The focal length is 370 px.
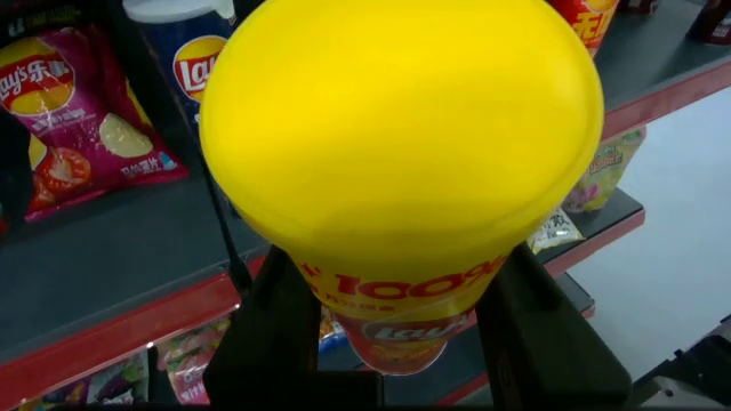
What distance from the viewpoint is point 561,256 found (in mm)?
828

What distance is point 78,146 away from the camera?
1.254ft

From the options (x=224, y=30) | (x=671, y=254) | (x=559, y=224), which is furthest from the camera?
(x=671, y=254)

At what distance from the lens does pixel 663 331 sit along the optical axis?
123.1 cm

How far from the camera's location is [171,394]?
669 millimetres

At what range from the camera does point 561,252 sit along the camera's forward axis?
0.83 meters

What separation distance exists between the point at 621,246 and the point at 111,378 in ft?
5.42

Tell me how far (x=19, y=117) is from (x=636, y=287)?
5.497 feet

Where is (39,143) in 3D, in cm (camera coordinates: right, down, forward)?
(-34.1, -7.4, 38.7)

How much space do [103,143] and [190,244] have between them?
0.497 ft

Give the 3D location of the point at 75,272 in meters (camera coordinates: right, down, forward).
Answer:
(-0.278, 0.056, 0.354)

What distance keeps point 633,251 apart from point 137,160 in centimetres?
164.2

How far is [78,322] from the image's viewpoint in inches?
12.42

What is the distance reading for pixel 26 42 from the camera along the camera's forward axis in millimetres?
368

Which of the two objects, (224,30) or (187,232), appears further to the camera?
(187,232)

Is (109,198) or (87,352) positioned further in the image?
(109,198)

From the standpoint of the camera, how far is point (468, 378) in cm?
107.2

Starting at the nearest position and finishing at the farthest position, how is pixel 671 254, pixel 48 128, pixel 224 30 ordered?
1. pixel 224 30
2. pixel 48 128
3. pixel 671 254

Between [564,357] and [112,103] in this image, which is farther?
[112,103]

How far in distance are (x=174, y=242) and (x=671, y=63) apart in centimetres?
69.4

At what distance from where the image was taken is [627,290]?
1.33m

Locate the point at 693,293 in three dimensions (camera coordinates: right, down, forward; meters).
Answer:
(1.130, 0.276, 1.284)

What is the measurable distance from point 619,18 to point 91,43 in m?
0.79
